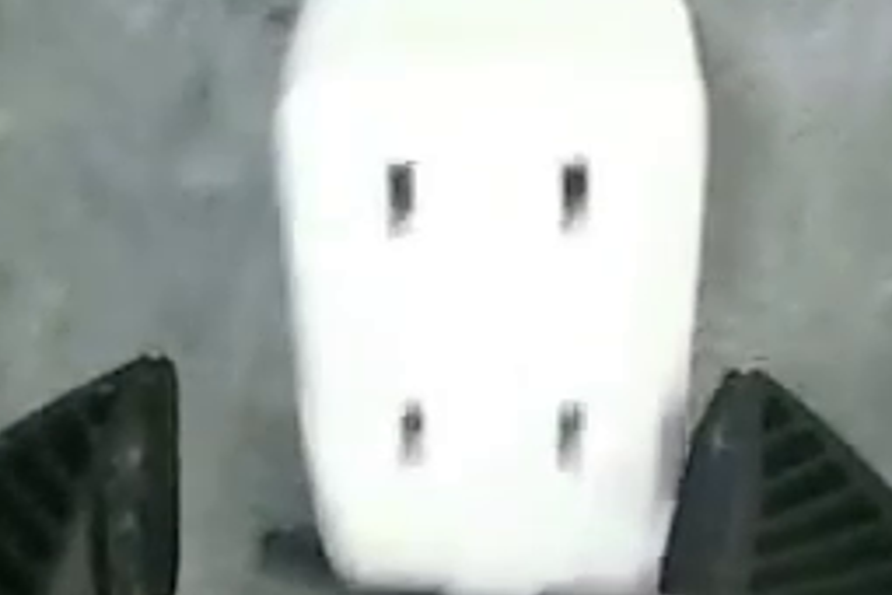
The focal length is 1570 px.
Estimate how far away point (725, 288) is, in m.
0.144
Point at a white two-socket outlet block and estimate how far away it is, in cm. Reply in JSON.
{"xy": [491, 124], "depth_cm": 11.6}
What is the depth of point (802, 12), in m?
0.133
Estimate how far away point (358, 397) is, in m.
0.127
